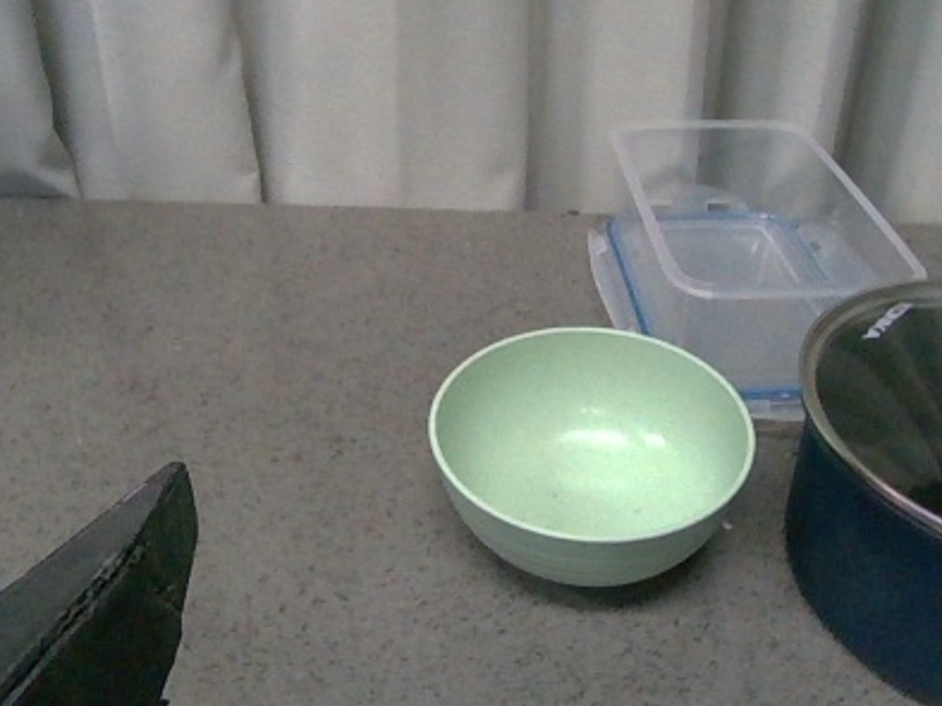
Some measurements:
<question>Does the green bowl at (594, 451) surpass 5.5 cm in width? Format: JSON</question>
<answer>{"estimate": true}</answer>
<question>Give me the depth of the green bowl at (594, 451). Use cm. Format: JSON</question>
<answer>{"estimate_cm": 45.0}</answer>
